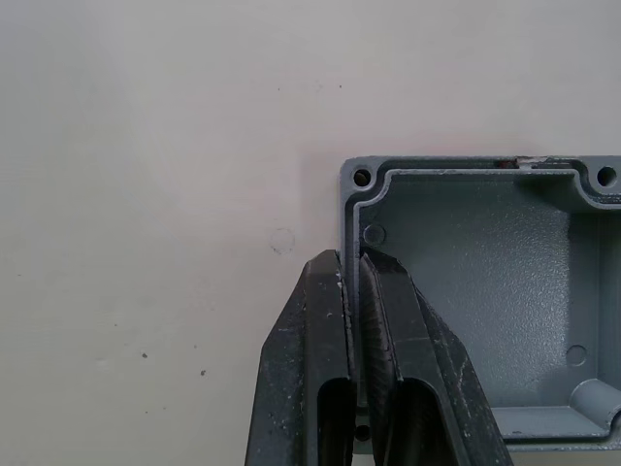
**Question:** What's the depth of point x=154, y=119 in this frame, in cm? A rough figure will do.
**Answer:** 11

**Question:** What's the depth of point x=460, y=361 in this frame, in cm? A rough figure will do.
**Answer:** 6

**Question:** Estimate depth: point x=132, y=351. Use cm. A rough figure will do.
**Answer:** 11

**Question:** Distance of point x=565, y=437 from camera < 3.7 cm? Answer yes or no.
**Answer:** No.

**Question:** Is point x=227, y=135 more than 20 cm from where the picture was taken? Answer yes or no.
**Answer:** No.

